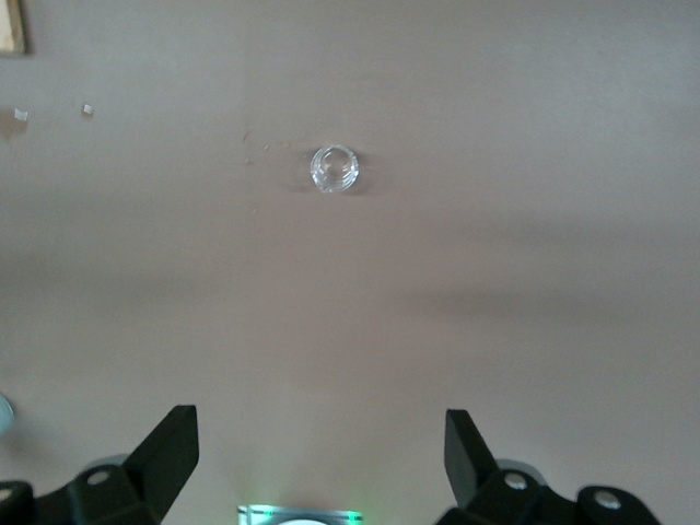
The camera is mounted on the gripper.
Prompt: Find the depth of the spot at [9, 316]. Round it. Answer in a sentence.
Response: It's roughly 57 cm from the lens.

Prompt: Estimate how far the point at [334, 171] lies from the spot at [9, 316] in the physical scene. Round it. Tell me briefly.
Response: Around 48 cm.

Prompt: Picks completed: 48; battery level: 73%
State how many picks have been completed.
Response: 48 picks have been completed.

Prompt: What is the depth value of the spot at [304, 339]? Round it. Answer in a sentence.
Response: It's about 57 cm away.

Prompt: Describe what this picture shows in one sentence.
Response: Two black gripper fingers reach in at the bottom over a plain greyish surface with a small round clear object on it, a green-lit clear-edged item at the bottom edge, and a few small bits at the upper left.

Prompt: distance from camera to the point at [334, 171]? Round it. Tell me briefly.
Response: Estimated at 50 cm.

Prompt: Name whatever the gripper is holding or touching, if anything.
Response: Nothing that can be seen.

